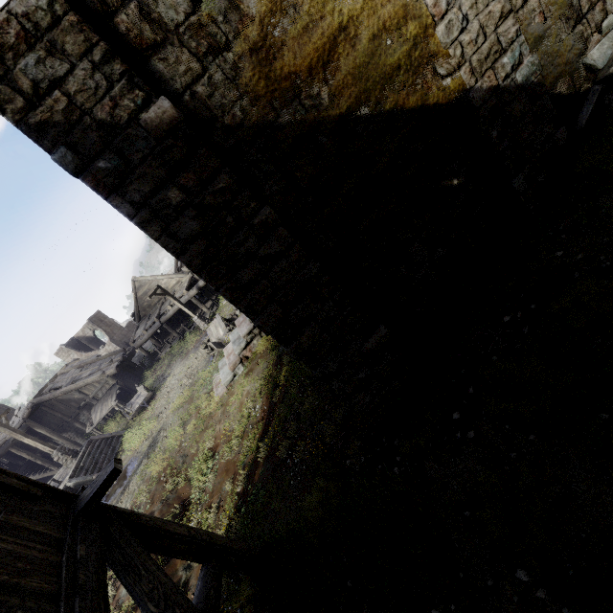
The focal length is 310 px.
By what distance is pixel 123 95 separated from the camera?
3385mm

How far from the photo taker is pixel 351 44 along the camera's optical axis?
13.8 ft

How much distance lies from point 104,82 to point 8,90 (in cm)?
90

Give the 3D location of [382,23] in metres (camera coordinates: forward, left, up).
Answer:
(4.26, -1.06, 3.93)

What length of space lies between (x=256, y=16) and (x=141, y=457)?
58.7 feet

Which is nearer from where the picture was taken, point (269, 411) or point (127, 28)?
point (127, 28)

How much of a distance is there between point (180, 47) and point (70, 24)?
3.52ft

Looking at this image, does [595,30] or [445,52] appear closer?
[445,52]

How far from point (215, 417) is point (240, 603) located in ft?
25.4

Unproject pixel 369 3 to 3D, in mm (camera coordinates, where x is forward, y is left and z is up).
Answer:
(4145, -848, 4099)

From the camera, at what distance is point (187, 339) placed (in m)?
24.4

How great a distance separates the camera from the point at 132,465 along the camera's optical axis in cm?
1549

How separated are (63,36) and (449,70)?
4871 millimetres

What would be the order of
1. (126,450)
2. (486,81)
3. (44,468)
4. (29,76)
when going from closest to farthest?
(29,76) → (486,81) → (126,450) → (44,468)

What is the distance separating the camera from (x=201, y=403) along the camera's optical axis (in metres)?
14.5

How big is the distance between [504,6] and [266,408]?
10.7 m

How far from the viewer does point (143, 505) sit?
11758 mm

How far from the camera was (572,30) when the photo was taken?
17.4 ft

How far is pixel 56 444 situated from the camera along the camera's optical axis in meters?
26.1

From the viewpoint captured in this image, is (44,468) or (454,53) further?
(44,468)

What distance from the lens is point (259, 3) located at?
148 inches

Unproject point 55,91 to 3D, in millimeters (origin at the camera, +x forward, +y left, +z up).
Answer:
(3213, 2636, 2254)

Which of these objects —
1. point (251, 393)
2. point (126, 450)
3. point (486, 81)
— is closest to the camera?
point (486, 81)
